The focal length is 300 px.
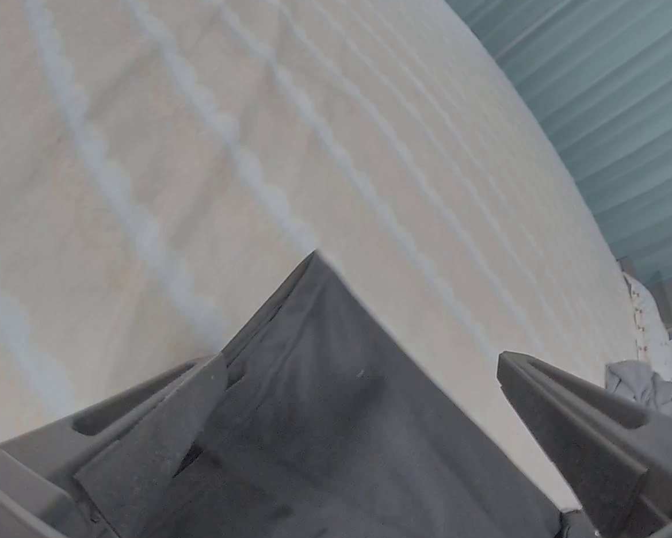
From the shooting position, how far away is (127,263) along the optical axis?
0.416 ft

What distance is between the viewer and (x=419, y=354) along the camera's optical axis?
0.700 ft

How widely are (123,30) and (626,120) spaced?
1704 mm

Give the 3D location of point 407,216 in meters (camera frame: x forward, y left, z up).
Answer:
(0.249, -0.061, 0.044)

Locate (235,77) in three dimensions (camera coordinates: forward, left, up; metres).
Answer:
(0.184, 0.077, 0.136)

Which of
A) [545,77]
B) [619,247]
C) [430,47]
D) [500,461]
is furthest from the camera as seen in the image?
[619,247]

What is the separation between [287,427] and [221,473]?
3.9cm

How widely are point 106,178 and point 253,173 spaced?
0.085m

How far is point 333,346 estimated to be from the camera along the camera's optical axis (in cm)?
17.6

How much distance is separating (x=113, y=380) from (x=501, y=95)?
962 millimetres

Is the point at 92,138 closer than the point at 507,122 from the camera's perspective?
Yes

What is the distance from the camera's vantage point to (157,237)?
13.8 centimetres

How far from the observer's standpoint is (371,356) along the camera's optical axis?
188mm

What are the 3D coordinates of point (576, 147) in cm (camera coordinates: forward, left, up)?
(109.0, -116.1, 54.5)

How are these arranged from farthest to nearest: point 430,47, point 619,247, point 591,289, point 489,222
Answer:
point 619,247, point 591,289, point 430,47, point 489,222

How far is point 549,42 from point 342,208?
58.89 inches

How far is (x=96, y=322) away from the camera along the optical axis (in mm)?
113

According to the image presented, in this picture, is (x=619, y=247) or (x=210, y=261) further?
(x=619, y=247)

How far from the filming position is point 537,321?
1.104 ft

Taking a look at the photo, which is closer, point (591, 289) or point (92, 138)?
point (92, 138)

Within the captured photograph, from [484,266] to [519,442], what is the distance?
0.187 metres

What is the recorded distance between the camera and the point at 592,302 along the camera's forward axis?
0.543m

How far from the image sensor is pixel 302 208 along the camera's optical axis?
0.193 m
